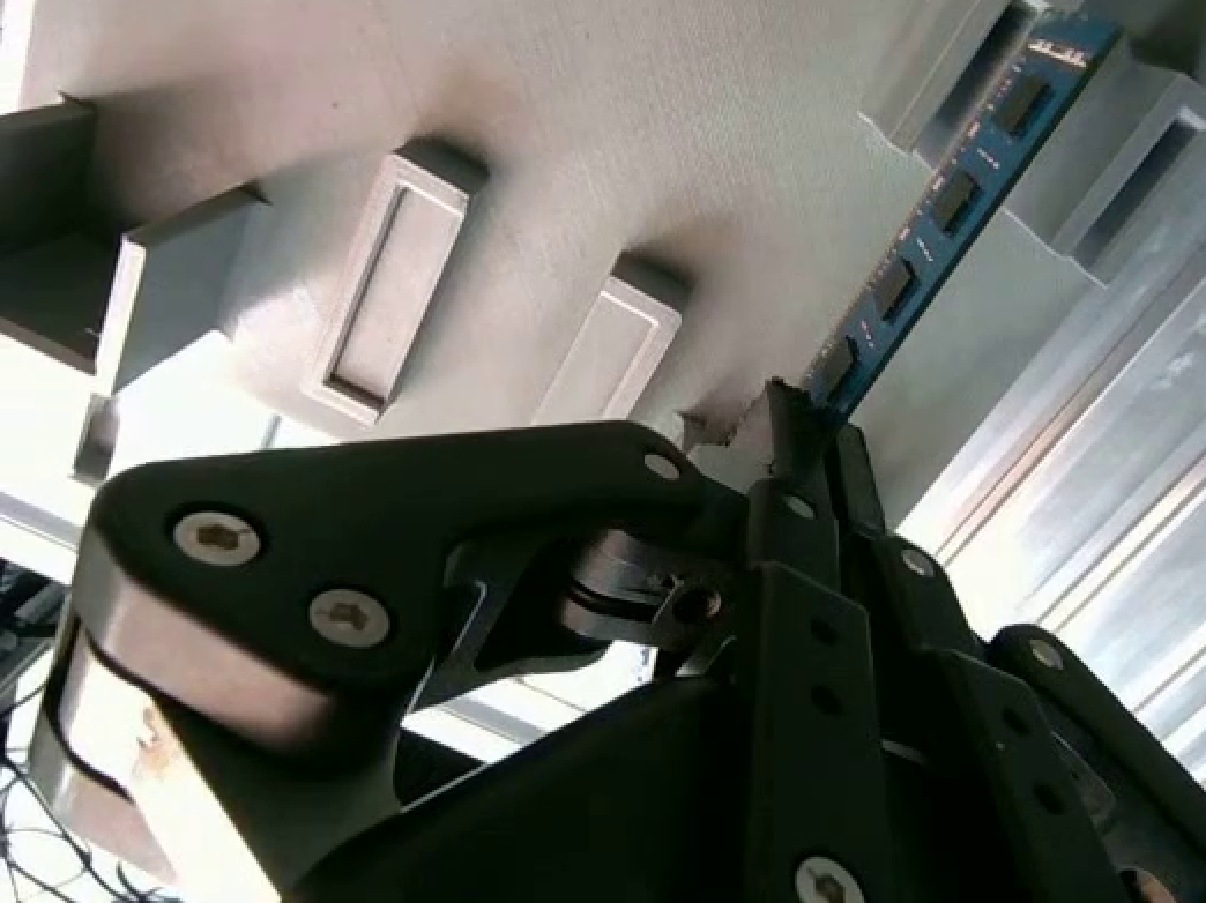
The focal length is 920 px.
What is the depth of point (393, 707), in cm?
7.4
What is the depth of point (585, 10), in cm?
17.0
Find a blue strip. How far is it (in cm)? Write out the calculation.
Location: (1063, 51)
Opposite edges: (817, 405), (1088, 16)
Size in the image = √((1088 - 817)² + (405 - 16)²) = 474 px
Real size ≈ 7.2 cm
Depth = focal length × real size / size in the image = 920 × 7.2 / 474 = 14.0 cm
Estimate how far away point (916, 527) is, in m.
0.235
